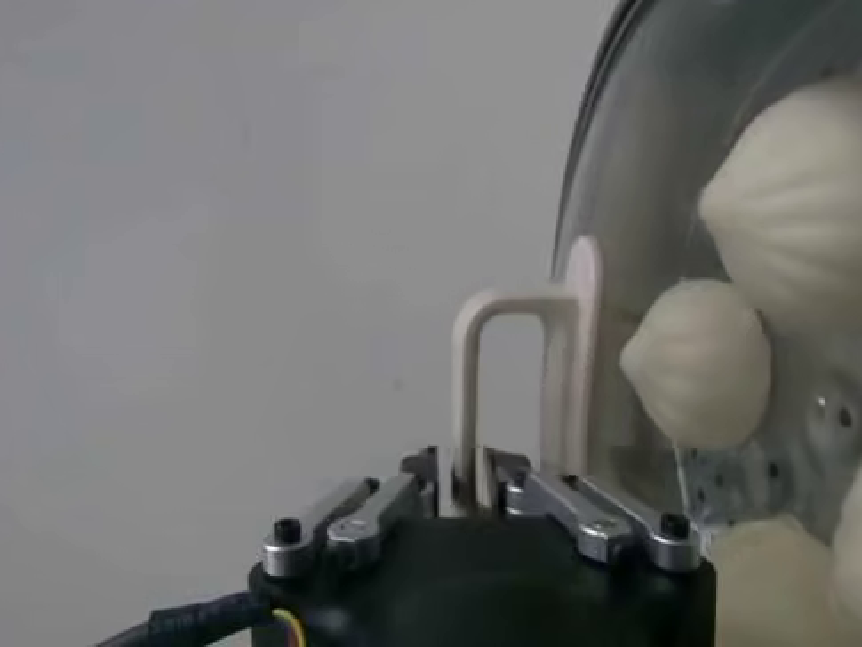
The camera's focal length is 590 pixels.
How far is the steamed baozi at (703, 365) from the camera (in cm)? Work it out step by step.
True size: about 6.5 cm
Edges: (649, 311), (758, 420)
Apparent size = sqrt((758 - 649)^2 + (420 - 311)^2) = 154 px
Distance from the camera = focal length * true size / apparent size = 590 * 6.5 / 154 = 24.9 cm
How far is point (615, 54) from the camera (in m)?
0.234
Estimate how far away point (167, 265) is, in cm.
53.0
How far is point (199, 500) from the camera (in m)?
0.563
